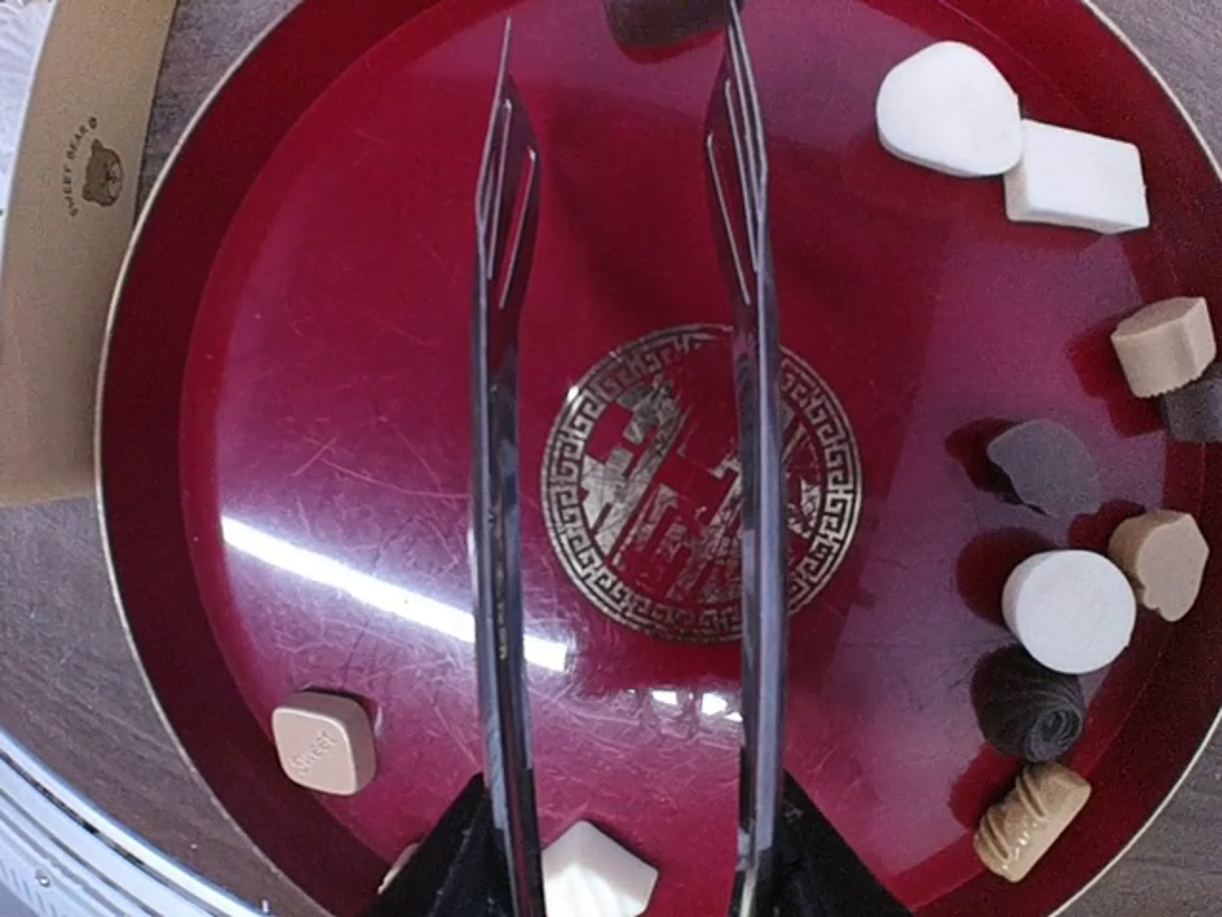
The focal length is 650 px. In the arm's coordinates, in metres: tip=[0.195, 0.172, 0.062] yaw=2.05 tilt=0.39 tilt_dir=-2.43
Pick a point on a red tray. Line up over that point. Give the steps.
Red tray: at (287, 447)
Spot straight below the gripper: (651, 683)
Offset right in the image ≈ -0.089 m
Offset up in the image ≈ 0.056 m
Image right, in the arm's axes = (cos(yaw), sin(yaw)) = (cos(2.05), sin(2.05)) = (-0.461, 0.887)
Image up, in the arm's axes = (-sin(yaw), cos(yaw)) = (-0.887, -0.461)
Move = offset right × image right + offset up × image up = -0.089 × (-0.461, 0.887) + 0.056 × (-0.887, -0.461) = (-0.009, -0.105) m
New position = tip + move = (0.195, 0.172) + (-0.009, -0.105) = (0.186, 0.067) m
Distance to move = √((-0.009)² + (-0.105)²) = 0.105 m
Lined up to begin with (within 0.02 m)? 0.105 ≥ 0.02, so no
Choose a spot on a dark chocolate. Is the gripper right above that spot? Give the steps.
Dark chocolate: at (1028, 705)
Spot straight below the gripper: (651, 683)
Offset right in the image ≈ 0.087 m
Offset up in the image ≈ -0.006 m
Image right, in the arm's axes = (cos(yaw), sin(yaw)) = (cos(2.05), sin(2.05)) = (-0.461, 0.887)
Image up, in the arm's axes = (-sin(yaw), cos(yaw)) = (-0.887, -0.461)
Move = offset right × image right + offset up × image up = 0.087 × (-0.461, 0.887) + (-0.006) × (-0.887, -0.461) = (-0.035, 0.080) m
New position = tip + move = (0.195, 0.172) + (-0.035, 0.080) = (0.160, 0.252) m
Distance to move = √((-0.035)² + 0.080²) = 0.087 m
Lined up (within 0.02 m)? 0.087 ≥ 0.02, so no
